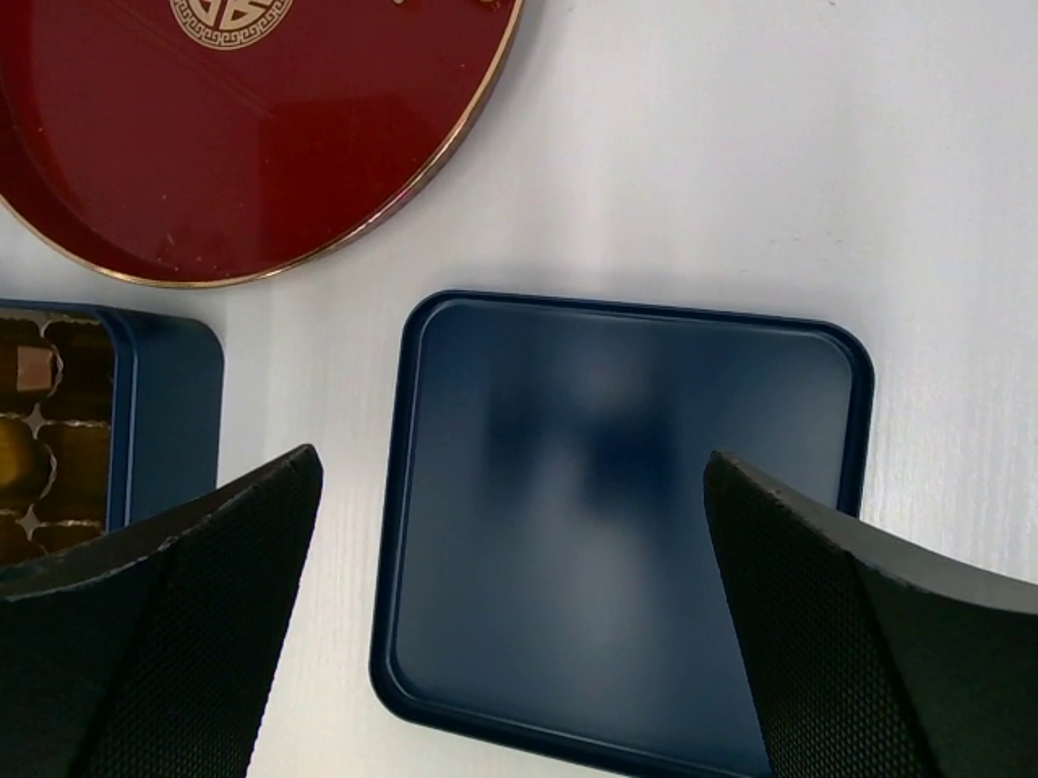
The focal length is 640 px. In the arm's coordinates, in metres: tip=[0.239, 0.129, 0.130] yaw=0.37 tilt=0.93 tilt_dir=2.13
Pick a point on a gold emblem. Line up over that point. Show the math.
Gold emblem: pixel (218, 23)
Spot straight below the gripper: (582, 441)
Error right in the picture ≈ -0.170 m
Error up in the picture ≈ 0.194 m
Picture right, in the arm's axes = (cos(yaw), sin(yaw)) = (cos(0.37), sin(0.37)) = (0.932, 0.362)
Picture up, in the arm's axes = (-sin(yaw), cos(yaw)) = (-0.362, 0.932)
Move = error right * picture right + error up * picture up = -0.170 * (0.932, 0.362) + 0.194 * (-0.362, 0.932) = (-0.229, 0.119) m
Target = tip + move = (0.239, 0.129) + (-0.229, 0.119) = (0.010, 0.248) m
Length of the move = sqrt((-0.229)^2 + 0.119^2) = 0.258 m
Lined up to begin with (within 0.02 m)? 0.258 >= 0.02, so no
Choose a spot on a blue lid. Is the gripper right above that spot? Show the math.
Blue lid: pixel (553, 619)
Spot straight below the gripper: (582, 441)
Error right in the picture ≈ -0.012 m
Error up in the picture ≈ -0.075 m
Picture right, in the arm's axes = (cos(yaw), sin(yaw)) = (cos(0.37), sin(0.37)) = (0.932, 0.362)
Picture up, in the arm's axes = (-sin(yaw), cos(yaw)) = (-0.362, 0.932)
Move = error right * picture right + error up * picture up = -0.012 * (0.932, 0.362) + (-0.075) * (-0.362, 0.932) = (0.016, -0.074) m
Target = tip + move = (0.239, 0.129) + (0.016, -0.074) = (0.255, 0.055) m
Length of the move = sqrt(0.016^2 + (-0.074)^2) = 0.076 m
Lined up (within 0.02 m)? 0.076 >= 0.02, so no
